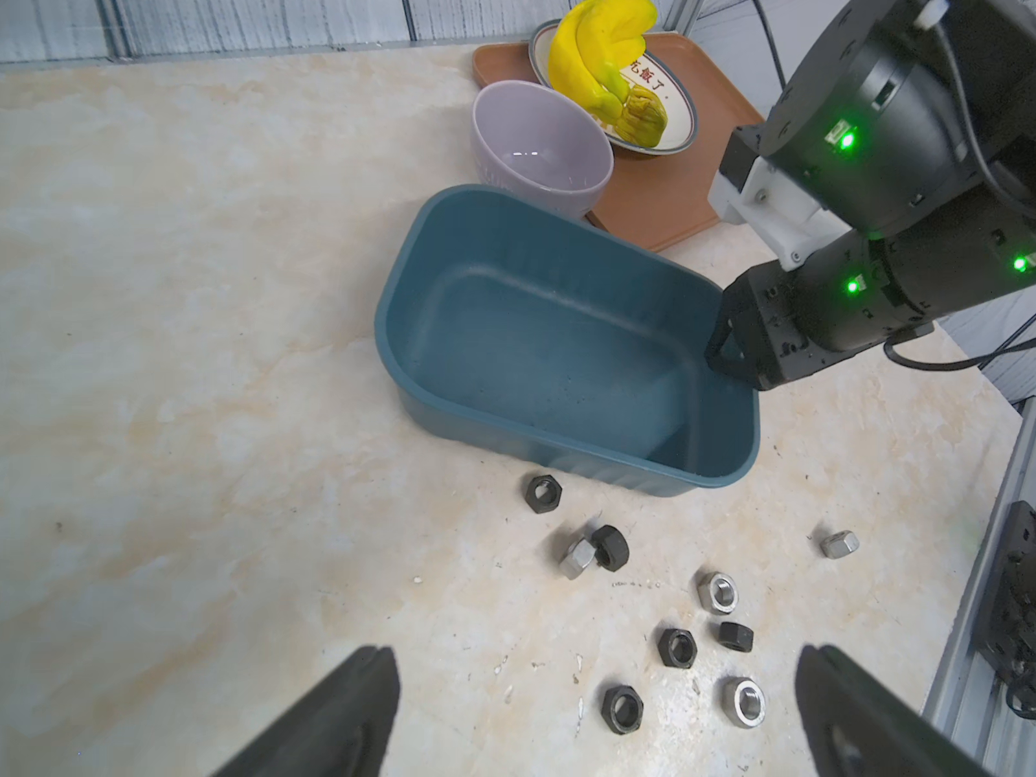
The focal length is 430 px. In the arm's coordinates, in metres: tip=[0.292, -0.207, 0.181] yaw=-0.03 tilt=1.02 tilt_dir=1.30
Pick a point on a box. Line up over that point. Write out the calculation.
Box: at (553, 349)
Spot straight below the gripper: (473, 662)
Offset right in the picture ≈ 0.036 m
Offset up in the picture ≈ 0.195 m
Picture right, in the arm's axes = (cos(yaw), sin(yaw)) = (cos(-0.03), sin(-0.03)) = (1.000, -0.030)
Picture up, in the arm's axes = (-sin(yaw), cos(yaw)) = (0.030, 1.000)
Move = offset right × picture right + offset up × picture up = 0.036 × (1.000, -0.030) + 0.195 × (0.030, 1.000) = (0.042, 0.194) m
New position = tip + move = (0.292, -0.207) + (0.042, 0.194) = (0.334, -0.013) m
Distance to move = √(0.042² + 0.194²) = 0.198 m
Already lined up (within 0.02 m)? 0.198 ≥ 0.02, so no
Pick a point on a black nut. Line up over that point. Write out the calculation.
Black nut: at (623, 710)
Spot straight below the gripper: (473, 662)
Offset right in the picture ≈ 0.087 m
Offset up in the picture ≈ -0.022 m
Picture right, in the arm's axes = (cos(yaw), sin(yaw)) = (cos(-0.03), sin(-0.03)) = (1.000, -0.030)
Picture up, in the arm's axes = (-sin(yaw), cos(yaw)) = (0.030, 1.000)
Move = offset right × picture right + offset up × picture up = 0.087 × (1.000, -0.030) + (-0.022) × (0.030, 1.000) = (0.086, -0.025) m
New position = tip + move = (0.292, -0.207) + (0.086, -0.025) = (0.378, -0.232) m
Distance to move = √(0.086² + (-0.025)²) = 0.090 m
Already lined up (within 0.02 m)? 0.090 ≥ 0.02, so no
